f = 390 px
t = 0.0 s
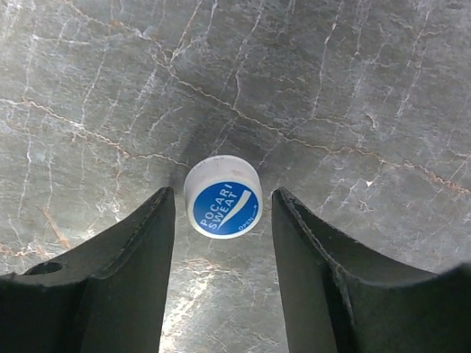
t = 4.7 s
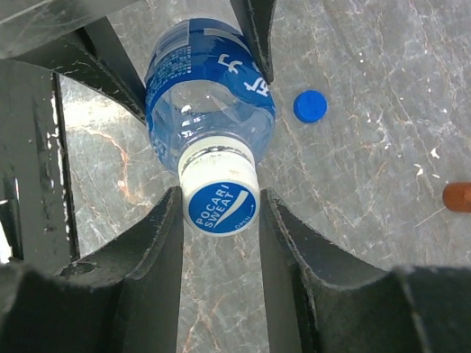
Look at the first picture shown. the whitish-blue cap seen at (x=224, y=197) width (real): 2.8 centimetres
